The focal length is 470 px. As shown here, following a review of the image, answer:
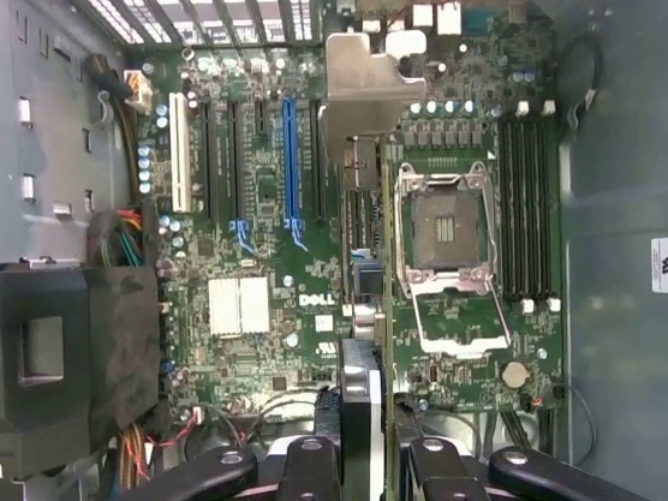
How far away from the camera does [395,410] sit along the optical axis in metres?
0.136

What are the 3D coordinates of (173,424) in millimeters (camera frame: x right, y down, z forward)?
(-122, 133, 356)

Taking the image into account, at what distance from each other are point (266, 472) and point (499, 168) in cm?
32.0

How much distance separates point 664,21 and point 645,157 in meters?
0.069

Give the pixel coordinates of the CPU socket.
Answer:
(445, 230)

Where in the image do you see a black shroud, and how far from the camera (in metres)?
(66, 355), 0.233 metres

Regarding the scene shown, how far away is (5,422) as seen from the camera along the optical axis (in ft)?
0.700

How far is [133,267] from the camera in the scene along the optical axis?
0.304 m

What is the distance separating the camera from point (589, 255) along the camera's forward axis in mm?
327

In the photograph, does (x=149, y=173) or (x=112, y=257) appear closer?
(x=112, y=257)

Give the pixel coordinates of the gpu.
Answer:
(364, 284)

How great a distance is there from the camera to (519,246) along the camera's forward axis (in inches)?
14.19

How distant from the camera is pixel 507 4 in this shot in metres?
0.344

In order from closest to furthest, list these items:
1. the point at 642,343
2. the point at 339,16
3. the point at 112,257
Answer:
the point at 642,343 < the point at 112,257 < the point at 339,16

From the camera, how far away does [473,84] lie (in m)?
0.365

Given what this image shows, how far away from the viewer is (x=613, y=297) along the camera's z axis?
0.299 metres

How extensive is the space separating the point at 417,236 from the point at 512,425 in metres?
0.173

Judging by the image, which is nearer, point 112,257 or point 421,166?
point 112,257

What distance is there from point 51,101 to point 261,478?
0.255 meters

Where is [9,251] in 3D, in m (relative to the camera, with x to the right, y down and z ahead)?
(-0.153, 0.001, 0.223)
